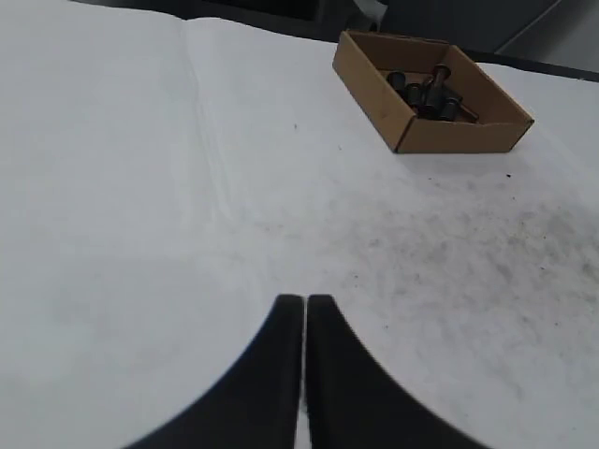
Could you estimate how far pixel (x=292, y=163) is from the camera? Estimated at 368 mm.
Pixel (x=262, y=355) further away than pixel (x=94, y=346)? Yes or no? No
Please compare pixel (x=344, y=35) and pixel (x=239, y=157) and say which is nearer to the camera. The nearer one is pixel (x=239, y=157).
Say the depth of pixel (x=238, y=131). Pixel (x=238, y=131) sits about 383 mm away.
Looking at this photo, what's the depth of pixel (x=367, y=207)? The depth is 349 mm.
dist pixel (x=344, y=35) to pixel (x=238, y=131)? Roughly 173 mm.
